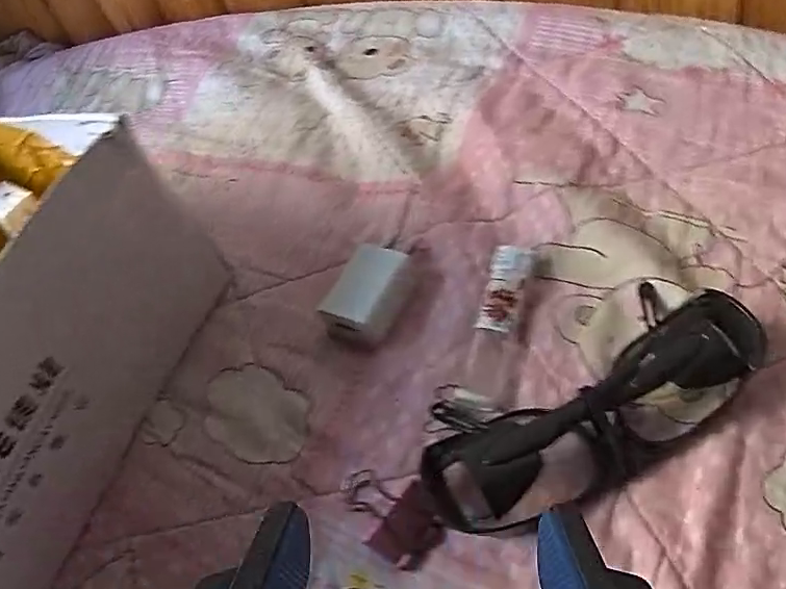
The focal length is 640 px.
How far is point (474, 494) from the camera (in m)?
0.231
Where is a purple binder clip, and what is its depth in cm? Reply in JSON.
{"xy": [407, 533], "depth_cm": 24.0}
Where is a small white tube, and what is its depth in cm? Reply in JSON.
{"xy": [508, 293], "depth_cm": 28.5}
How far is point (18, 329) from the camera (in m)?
0.225
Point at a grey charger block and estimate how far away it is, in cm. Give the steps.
Location: (365, 299)
Opposite edges: (342, 341), (391, 248)
Size in pixels = √((391 - 342)² + (341 - 248)²) = 105 px
Real size ≈ 5.0 cm
Depth = focal length · real size / size in pixels = 640 · 5.0 / 105 = 30.5 cm
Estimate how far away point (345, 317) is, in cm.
29.0
